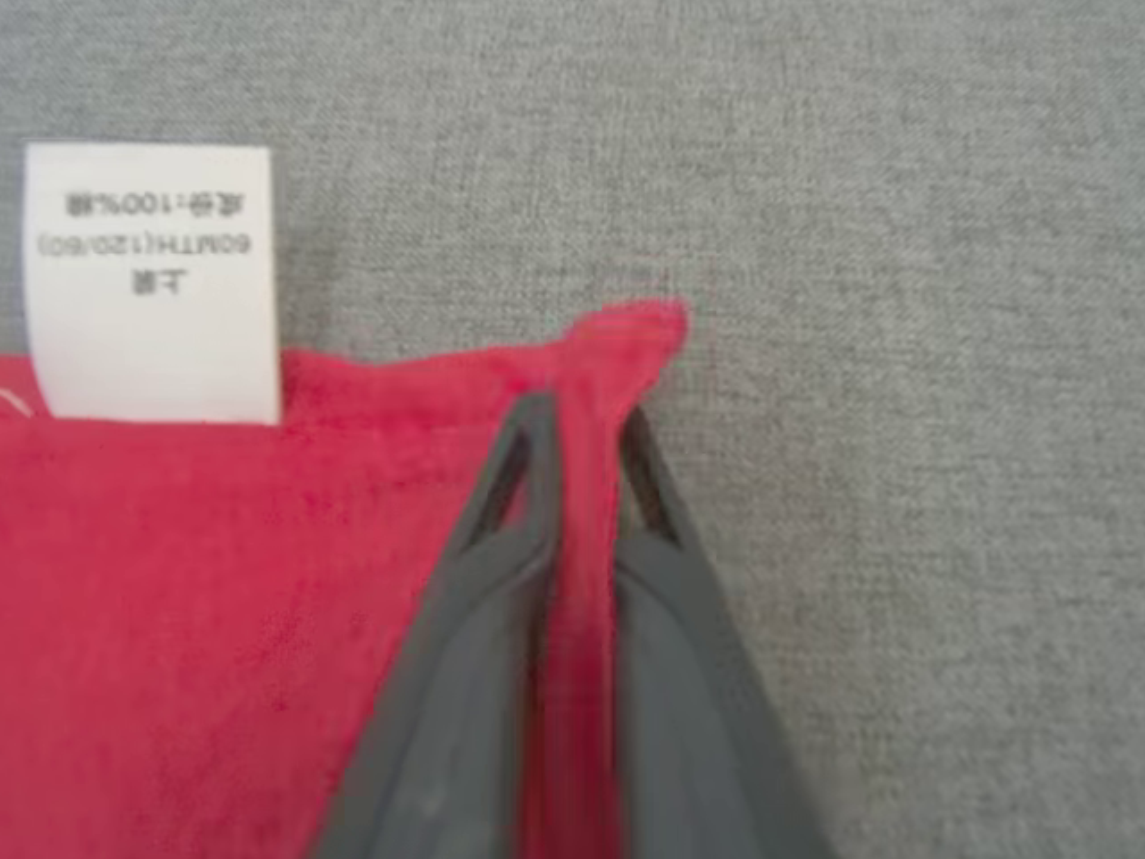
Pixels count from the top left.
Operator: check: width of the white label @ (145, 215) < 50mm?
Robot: yes
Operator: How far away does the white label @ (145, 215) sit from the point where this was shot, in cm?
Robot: 9.3cm
